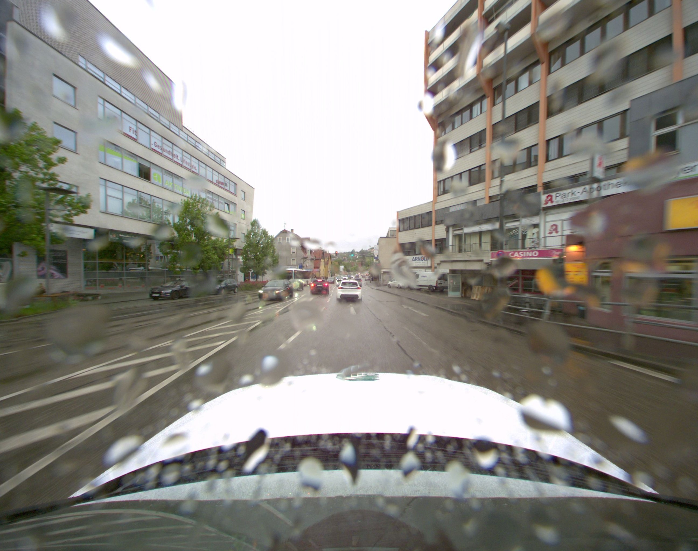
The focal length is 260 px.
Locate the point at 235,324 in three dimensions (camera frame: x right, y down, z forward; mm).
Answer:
(-3855, 1632, 8502)

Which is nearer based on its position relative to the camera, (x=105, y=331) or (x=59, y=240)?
(x=105, y=331)

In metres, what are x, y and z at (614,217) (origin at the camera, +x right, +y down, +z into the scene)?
(7.14, -1.54, 7.16)

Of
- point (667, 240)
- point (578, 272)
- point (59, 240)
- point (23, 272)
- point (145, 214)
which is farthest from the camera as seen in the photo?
point (145, 214)

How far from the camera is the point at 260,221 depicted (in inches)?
1863

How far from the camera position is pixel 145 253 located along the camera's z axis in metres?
32.9

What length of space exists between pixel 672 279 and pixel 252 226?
48.7 metres

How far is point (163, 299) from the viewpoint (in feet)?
67.0

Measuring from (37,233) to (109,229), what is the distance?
36.9 ft

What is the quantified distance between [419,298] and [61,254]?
2913 cm

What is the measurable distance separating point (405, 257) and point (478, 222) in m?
16.2

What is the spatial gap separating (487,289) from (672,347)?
16129mm

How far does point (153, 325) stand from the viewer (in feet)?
28.8

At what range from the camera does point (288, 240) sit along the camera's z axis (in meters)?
67.6

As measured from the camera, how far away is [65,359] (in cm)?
506

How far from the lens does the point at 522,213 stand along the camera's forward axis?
1905 cm

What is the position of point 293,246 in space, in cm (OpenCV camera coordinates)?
(-1568, -699, 6744)

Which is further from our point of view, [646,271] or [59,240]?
[59,240]

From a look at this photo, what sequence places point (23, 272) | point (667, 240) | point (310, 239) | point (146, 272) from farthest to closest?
1. point (310, 239)
2. point (146, 272)
3. point (23, 272)
4. point (667, 240)

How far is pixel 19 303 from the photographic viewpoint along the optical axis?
1165 cm

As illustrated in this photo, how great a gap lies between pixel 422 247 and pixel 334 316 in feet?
92.7

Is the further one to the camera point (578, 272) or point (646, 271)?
point (578, 272)

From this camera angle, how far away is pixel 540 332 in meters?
7.45
